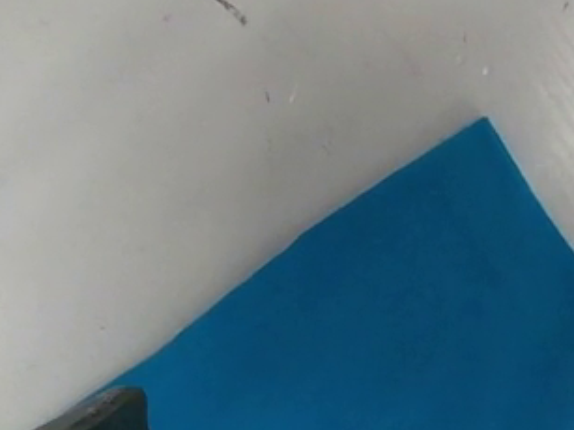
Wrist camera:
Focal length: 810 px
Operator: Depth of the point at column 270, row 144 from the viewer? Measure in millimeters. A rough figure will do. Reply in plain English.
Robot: Its depth is about 221mm.
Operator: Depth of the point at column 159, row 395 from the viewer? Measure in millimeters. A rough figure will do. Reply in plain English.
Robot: Its depth is about 239mm.
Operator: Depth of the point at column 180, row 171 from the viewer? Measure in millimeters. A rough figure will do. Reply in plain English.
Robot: Its depth is about 228mm.
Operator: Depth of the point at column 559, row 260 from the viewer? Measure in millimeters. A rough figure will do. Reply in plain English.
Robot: Its depth is about 204mm.
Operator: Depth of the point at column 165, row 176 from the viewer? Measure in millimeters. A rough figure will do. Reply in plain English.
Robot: Its depth is about 230mm.
